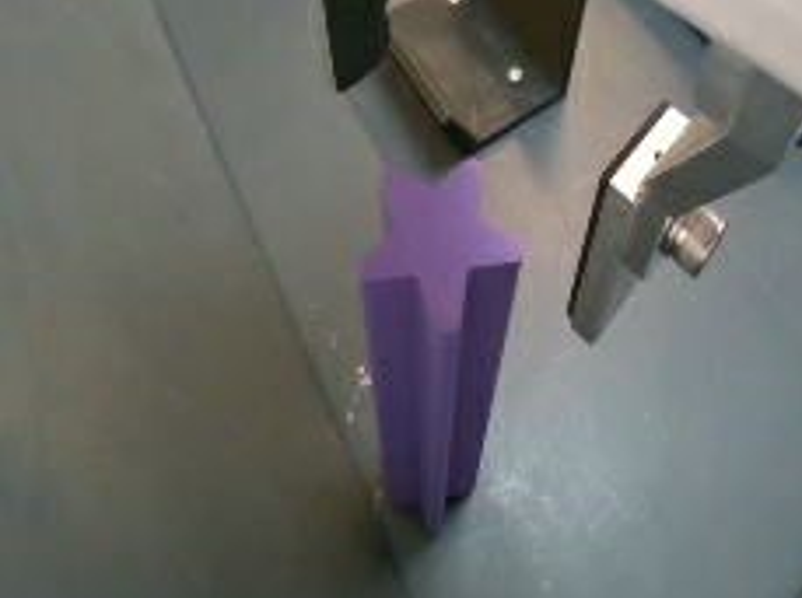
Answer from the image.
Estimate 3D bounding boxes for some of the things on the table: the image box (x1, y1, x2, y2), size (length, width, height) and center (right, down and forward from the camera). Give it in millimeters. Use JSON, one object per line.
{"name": "purple star-shaped block", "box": [361, 161, 522, 535], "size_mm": [41, 39, 149], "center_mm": [15, 25, 208]}

